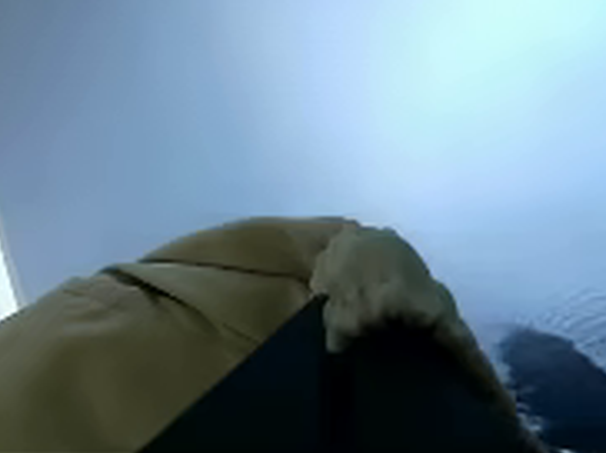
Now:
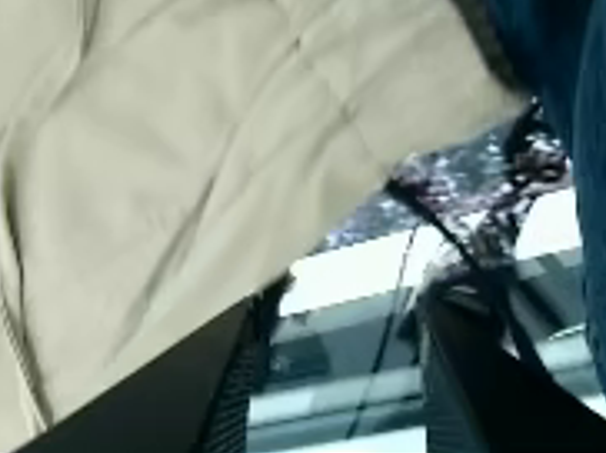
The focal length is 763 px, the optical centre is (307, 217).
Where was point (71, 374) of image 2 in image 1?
out of view
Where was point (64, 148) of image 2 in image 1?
out of view
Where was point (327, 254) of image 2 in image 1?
out of view
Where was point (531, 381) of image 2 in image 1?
on the gripper
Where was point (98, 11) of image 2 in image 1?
out of view
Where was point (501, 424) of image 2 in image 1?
on the gripper
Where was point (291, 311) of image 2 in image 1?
out of view
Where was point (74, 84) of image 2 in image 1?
out of view
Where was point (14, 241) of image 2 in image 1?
out of view
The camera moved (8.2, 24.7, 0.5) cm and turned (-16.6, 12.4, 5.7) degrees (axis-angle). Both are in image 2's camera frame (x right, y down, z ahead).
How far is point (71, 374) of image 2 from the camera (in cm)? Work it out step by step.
Same point in image 1: out of view, so can't triangulate
Estimated depth ~ 36.0 cm
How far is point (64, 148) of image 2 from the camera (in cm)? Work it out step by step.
Same point in image 1: out of view, so can't triangulate
Estimated depth ~ 32.0 cm
